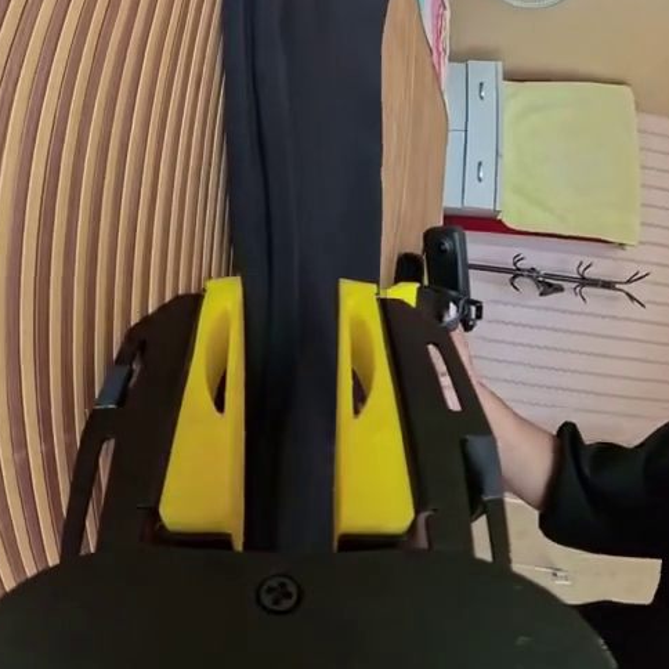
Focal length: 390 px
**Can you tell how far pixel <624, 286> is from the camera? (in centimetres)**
About 205.2 cm

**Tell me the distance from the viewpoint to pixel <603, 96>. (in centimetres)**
About 167.1 cm

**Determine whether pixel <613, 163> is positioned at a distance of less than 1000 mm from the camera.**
No

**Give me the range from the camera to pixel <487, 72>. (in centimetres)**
About 173.0 cm

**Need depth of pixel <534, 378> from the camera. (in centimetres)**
About 237.5 cm

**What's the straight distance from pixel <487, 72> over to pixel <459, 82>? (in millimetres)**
About 171 mm

